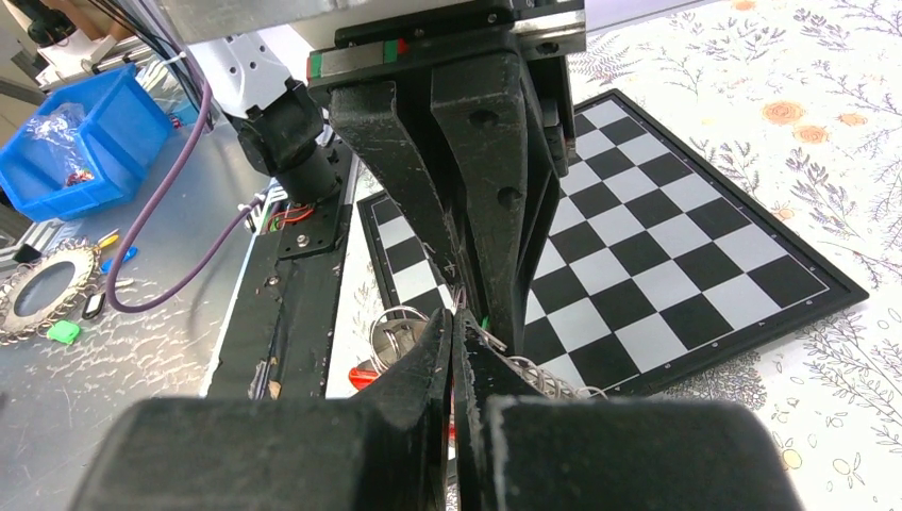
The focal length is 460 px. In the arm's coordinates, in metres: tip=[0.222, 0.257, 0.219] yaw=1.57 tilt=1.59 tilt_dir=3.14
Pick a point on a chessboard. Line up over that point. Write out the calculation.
Chessboard: at (660, 266)
Spot straight below the gripper: (539, 489)
Gap right in the picture ≈ 0.115 m
Gap up in the picture ≈ 0.147 m
Picture right, in the arm's axes = (cos(yaw), sin(yaw)) = (cos(1.57), sin(1.57)) = (0.001, 1.000)
Picture up, in the arm's axes = (-sin(yaw), cos(yaw)) = (-1.000, 0.001)
Move = gap right × picture right + gap up × picture up = 0.115 × (0.001, 1.000) + 0.147 × (-1.000, 0.001) = (-0.147, 0.115) m
New position = tip + move = (0.222, 0.257) + (-0.147, 0.115) = (0.075, 0.372) m
Length of the move = √((-0.147)² + 0.115²) = 0.187 m
Lined up to begin with (within 0.02 m)? 0.187 ≥ 0.02, so no
